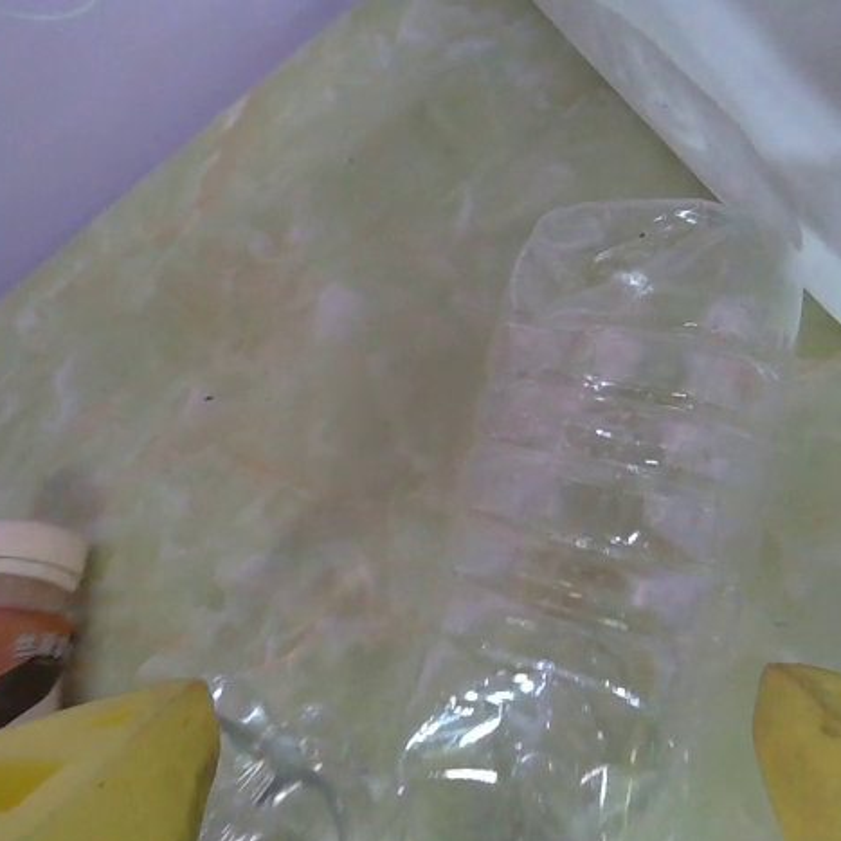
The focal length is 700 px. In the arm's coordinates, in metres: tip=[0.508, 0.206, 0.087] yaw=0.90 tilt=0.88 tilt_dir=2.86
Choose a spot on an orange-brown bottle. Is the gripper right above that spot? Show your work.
Orange-brown bottle: at (0, 647)
Where the gripper would land: (621, 701)
Offset right in the picture ≈ -0.163 m
Offset up in the picture ≈ 0.017 m
Picture right, in the arm's axes = (cos(yaw), sin(yaw)) = (cos(0.90), sin(0.90)) = (0.622, 0.783)
Picture up, in the arm's axes = (-sin(yaw), cos(yaw)) = (-0.783, 0.622)
Move = offset right × picture right + offset up × picture up = -0.163 × (0.622, 0.783) + 0.017 × (-0.783, 0.622) = (-0.115, -0.117) m
Target = tip + move = (0.508, 0.206) + (-0.115, -0.117) = (0.393, 0.089) m
Distance to move = √((-0.115)² + (-0.117)²) = 0.164 m
Lined up (within 0.02 m)? 0.164 ≥ 0.02, so no
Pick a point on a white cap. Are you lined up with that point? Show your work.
White cap: at (36, 550)
Where the gripper would land: (621, 701)
Offset right in the picture ≈ -0.165 m
Offset up in the picture ≈ 0.045 m
Picture right, in the arm's axes = (cos(yaw), sin(yaw)) = (cos(0.90), sin(0.90)) = (0.622, 0.783)
Picture up, in the arm's axes = (-sin(yaw), cos(yaw)) = (-0.783, 0.622)
Move = offset right × picture right + offset up × picture up = -0.165 × (0.622, 0.783) + 0.045 × (-0.783, 0.622) = (-0.138, -0.101) m
Target = tip + move = (0.508, 0.206) + (-0.138, -0.101) = (0.370, 0.105) m
Distance to move = √((-0.138)² + (-0.101)²) = 0.171 m
Lined up (within 0.02 m)? 0.171 ≥ 0.02, so no
